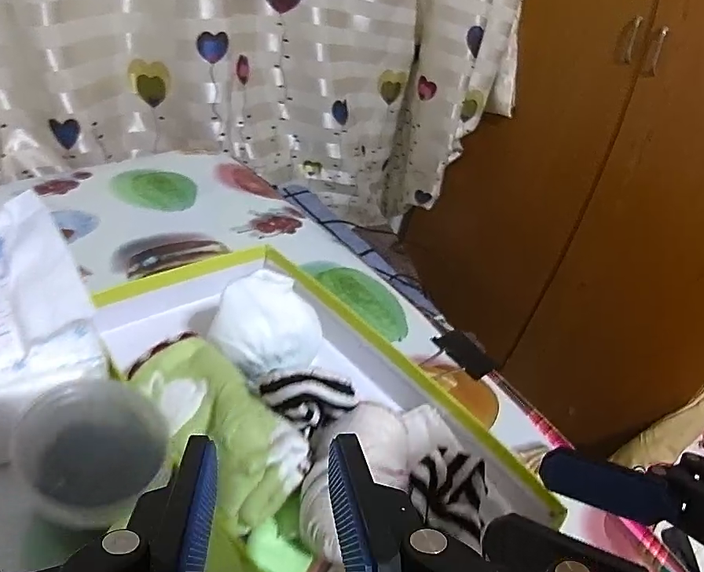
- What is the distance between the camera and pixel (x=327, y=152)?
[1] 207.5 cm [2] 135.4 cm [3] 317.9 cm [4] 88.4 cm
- 4
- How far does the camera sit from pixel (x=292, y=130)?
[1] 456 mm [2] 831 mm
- 2
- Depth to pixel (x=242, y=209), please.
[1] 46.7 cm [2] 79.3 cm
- 1
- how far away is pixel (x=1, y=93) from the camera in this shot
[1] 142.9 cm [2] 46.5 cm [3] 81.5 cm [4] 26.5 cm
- 2
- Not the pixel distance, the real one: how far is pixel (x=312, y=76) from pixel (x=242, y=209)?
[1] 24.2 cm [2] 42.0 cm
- 2
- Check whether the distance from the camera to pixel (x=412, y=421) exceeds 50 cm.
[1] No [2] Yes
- 1
